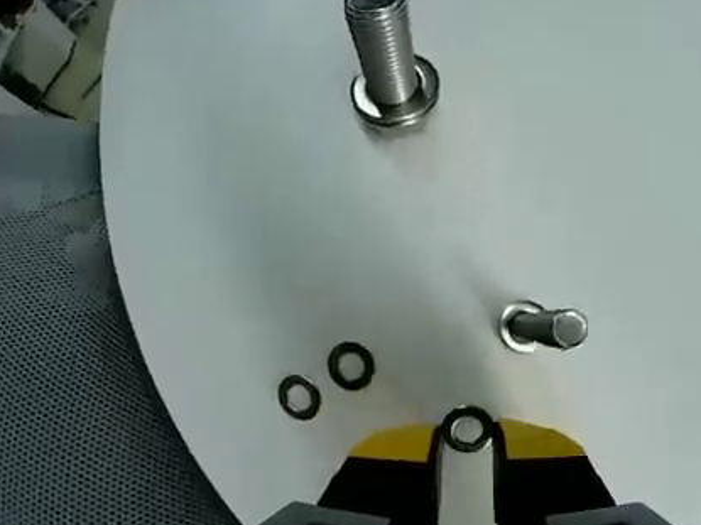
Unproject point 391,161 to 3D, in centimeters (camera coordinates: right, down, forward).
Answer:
(1.6, -4.3, 14.7)

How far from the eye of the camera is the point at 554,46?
0.136m

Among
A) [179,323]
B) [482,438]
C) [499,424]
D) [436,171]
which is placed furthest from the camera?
[179,323]

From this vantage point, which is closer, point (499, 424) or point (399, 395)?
point (499, 424)

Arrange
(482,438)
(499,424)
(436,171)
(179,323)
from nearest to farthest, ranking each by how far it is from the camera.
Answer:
(499,424)
(482,438)
(436,171)
(179,323)

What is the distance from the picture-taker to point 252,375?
15.0cm

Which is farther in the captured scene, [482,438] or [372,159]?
[372,159]

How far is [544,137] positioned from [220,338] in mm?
170

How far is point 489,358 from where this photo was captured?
12.4 cm

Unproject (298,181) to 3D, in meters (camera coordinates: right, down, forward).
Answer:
(-0.025, -0.036, 0.157)

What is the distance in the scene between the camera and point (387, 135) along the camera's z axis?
0.489 ft

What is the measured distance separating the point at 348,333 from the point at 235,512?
4.61 inches

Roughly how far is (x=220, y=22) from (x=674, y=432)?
1.173ft

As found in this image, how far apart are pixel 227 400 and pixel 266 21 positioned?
0.704 ft

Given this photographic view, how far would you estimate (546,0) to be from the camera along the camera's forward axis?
0.465 feet

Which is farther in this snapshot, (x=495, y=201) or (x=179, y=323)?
(x=179, y=323)

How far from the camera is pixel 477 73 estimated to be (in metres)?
0.144

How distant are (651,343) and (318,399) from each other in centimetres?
14.1

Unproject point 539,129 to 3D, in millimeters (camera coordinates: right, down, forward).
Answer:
(79, -60, 132)

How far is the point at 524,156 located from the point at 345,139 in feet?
0.258

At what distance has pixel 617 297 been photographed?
0.113m

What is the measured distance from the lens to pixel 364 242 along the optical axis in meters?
0.144

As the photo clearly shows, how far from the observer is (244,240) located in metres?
0.160
